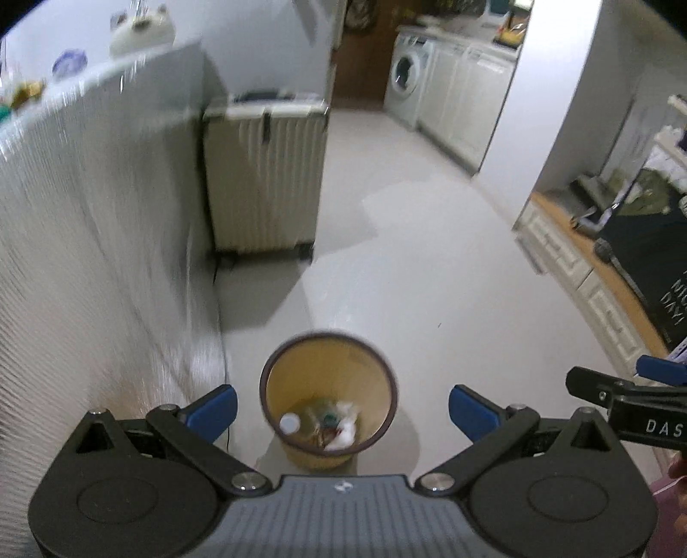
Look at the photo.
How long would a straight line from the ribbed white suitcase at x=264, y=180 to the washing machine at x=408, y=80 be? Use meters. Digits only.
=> 2.115
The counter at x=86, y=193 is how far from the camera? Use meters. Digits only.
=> 0.157
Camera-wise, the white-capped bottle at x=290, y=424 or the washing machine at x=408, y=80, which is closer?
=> white-capped bottle
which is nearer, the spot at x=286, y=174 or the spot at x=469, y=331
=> spot at x=286, y=174
